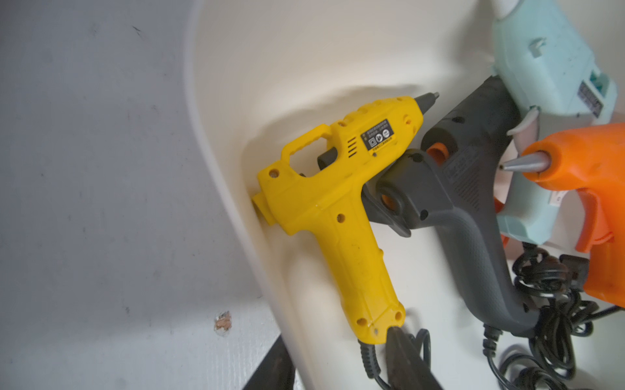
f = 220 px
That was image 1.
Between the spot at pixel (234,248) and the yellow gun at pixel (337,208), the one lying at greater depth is the spot at pixel (234,248).
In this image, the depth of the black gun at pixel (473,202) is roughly 13.3 centimetres.
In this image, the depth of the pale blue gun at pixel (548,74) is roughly 12.2 centimetres.
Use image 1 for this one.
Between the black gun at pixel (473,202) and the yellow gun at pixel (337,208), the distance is 8.9 centimetres.
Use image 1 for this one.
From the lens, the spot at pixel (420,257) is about 15.9 centimetres away.
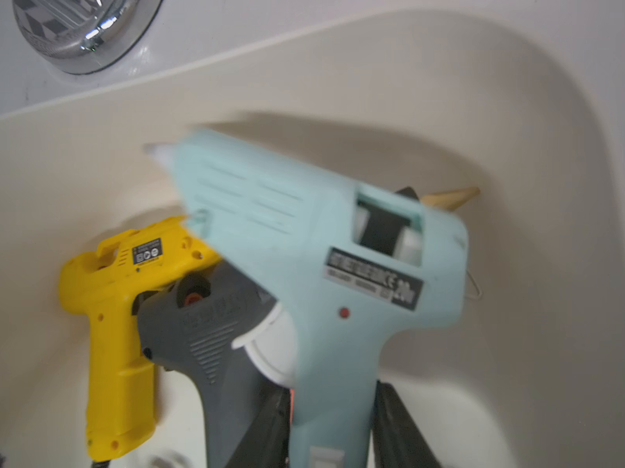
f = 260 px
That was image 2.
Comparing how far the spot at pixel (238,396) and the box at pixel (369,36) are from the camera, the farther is the spot at pixel (238,396).
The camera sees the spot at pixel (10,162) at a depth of 10.7 centimetres.
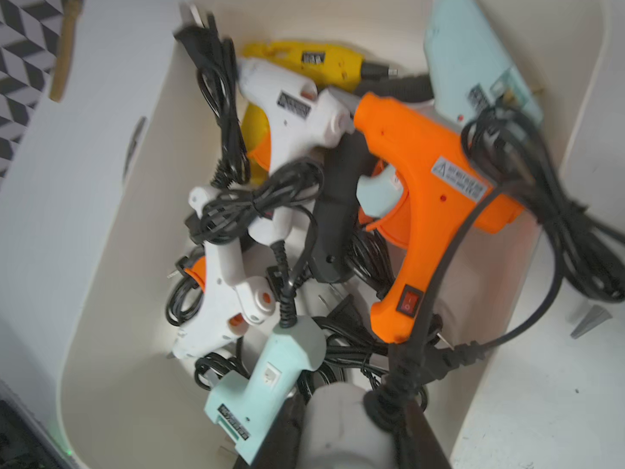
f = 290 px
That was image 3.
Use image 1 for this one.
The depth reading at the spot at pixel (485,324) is 15.9 centimetres.
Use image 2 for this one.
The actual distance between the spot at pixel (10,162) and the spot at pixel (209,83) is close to 10.0 centimetres.
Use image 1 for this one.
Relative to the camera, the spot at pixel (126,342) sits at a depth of 11.1 centimetres.
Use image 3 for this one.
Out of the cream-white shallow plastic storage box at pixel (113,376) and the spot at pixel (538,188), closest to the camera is the spot at pixel (538,188).
